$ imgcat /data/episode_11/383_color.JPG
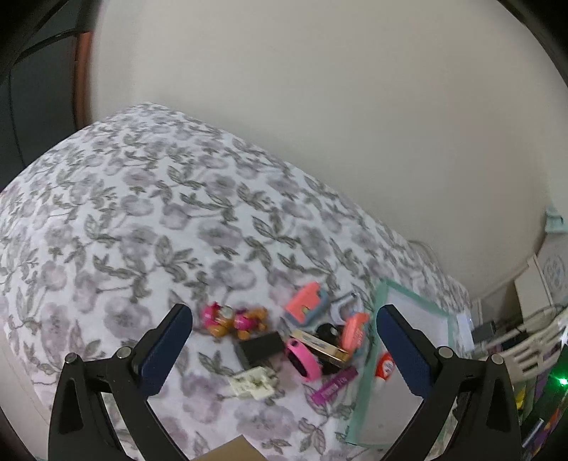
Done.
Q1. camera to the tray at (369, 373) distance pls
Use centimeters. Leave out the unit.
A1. 26.5

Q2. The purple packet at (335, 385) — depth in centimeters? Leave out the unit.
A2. 24.9

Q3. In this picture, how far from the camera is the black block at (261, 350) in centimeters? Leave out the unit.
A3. 22.4

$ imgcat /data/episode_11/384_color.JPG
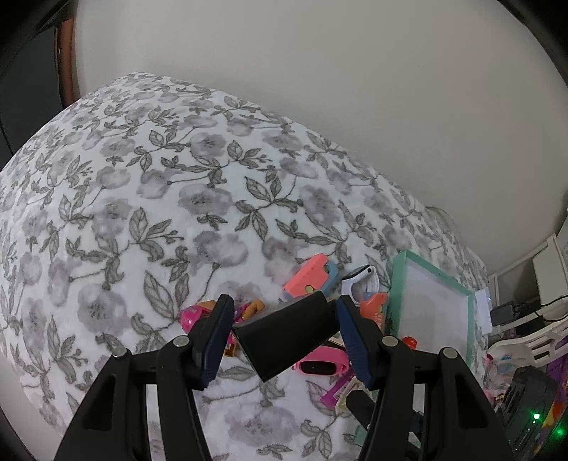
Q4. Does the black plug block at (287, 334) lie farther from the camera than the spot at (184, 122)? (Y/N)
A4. N

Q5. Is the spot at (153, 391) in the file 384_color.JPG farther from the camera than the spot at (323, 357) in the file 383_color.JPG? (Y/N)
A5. N

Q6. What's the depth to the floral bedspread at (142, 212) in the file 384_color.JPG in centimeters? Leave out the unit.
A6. 23.9

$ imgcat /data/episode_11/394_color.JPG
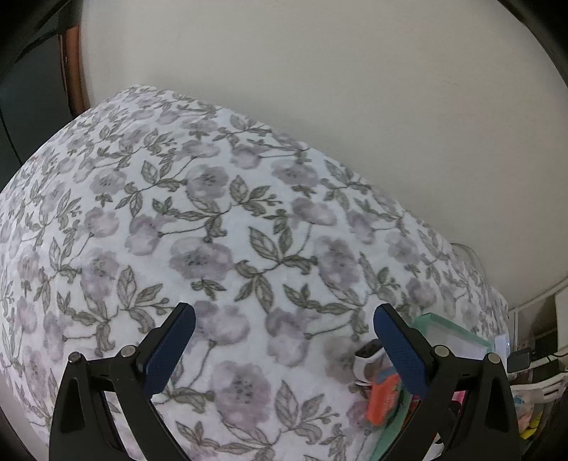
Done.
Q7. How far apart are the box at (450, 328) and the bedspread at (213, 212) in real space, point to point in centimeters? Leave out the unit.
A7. 39.4

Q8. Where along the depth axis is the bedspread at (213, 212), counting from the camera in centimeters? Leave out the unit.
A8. 27.0

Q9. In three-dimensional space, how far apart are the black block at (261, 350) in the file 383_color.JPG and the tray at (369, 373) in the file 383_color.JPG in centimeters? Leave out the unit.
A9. 17.5

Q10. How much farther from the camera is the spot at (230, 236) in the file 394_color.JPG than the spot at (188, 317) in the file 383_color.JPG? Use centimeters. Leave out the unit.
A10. 15.6

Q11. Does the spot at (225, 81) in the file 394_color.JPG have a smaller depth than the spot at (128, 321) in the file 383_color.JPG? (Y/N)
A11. N

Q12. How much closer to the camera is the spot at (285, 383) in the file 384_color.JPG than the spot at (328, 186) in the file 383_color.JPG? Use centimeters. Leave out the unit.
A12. 35.3

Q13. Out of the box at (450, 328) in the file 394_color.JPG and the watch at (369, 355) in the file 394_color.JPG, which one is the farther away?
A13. box

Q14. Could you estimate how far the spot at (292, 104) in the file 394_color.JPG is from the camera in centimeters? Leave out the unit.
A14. 35.9

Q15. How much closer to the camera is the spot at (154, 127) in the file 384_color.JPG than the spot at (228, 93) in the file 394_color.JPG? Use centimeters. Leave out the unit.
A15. 7.7

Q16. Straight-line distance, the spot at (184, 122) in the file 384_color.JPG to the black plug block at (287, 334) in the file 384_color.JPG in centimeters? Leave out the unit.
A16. 41.2

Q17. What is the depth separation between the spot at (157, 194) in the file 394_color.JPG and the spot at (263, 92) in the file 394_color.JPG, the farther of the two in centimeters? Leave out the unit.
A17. 9.8

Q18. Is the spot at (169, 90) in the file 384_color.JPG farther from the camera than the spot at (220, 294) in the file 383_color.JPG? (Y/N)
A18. Y

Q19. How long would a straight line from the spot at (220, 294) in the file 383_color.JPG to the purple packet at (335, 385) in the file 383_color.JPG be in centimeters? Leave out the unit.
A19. 20.7

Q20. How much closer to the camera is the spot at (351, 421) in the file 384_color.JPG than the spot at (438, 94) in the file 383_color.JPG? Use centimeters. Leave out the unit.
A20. 10.5

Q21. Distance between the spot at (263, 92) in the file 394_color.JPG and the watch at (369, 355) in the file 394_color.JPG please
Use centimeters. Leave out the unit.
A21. 47.3

